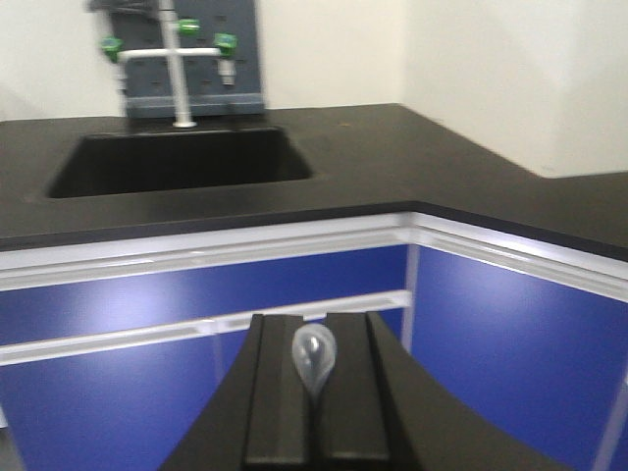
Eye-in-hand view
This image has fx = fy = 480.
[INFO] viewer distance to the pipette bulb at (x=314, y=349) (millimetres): 102
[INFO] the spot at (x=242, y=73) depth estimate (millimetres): 1382
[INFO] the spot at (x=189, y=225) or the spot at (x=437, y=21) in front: spot at (x=189, y=225)
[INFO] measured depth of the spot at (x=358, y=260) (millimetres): 913
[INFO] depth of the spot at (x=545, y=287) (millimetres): 806
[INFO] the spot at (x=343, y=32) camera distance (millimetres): 1426
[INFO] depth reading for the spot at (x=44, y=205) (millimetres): 842
